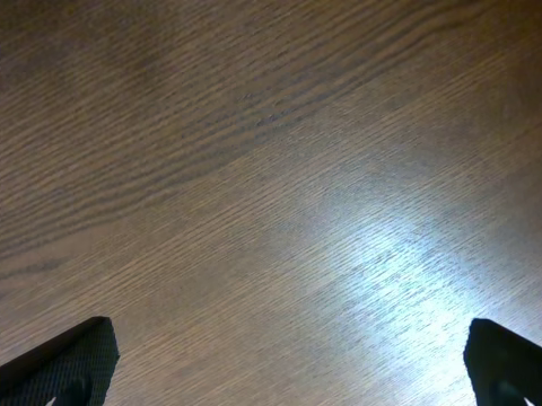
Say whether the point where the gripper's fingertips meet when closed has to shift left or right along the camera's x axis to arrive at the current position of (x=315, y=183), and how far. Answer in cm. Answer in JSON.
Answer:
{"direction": "right", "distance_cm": 2.3}

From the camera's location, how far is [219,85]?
0.645 feet

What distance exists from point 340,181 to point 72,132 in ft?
0.489

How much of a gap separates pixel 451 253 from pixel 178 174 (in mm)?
188

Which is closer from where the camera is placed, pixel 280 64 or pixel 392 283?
pixel 280 64

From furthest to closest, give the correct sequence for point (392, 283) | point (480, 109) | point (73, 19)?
1. point (392, 283)
2. point (480, 109)
3. point (73, 19)

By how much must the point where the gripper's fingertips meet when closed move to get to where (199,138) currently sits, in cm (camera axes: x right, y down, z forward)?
(-4.3, -7.0, 10.8)

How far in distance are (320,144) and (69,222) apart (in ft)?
0.481

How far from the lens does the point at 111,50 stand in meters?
0.185

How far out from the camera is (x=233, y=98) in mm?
200

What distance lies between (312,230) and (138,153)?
11.0cm

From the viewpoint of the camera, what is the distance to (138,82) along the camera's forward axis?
0.190 m

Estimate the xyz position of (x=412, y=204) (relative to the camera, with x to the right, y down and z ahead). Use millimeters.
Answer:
(92, 1, 234)

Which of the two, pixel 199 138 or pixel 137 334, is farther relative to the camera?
pixel 137 334

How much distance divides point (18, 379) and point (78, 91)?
0.522 ft

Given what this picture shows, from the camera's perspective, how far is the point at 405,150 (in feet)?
0.730

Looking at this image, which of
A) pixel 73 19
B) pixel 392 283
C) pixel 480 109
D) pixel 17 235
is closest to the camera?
pixel 73 19

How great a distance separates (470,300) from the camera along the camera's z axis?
262 mm

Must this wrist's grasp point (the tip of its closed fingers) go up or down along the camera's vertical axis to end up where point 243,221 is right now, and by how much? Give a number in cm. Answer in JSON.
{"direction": "up", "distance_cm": 2.3}

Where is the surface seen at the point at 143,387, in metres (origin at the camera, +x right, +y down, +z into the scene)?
(-0.082, 0.120, 0.240)

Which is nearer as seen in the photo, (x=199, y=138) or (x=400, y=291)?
(x=199, y=138)

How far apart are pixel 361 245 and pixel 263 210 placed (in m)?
0.069

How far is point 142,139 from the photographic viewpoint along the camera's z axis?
0.198m

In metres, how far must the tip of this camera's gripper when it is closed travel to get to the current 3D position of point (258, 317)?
0.150

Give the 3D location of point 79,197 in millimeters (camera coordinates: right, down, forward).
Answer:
(-103, -3, 202)

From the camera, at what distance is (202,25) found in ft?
0.616

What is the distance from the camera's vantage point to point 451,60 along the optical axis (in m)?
0.212
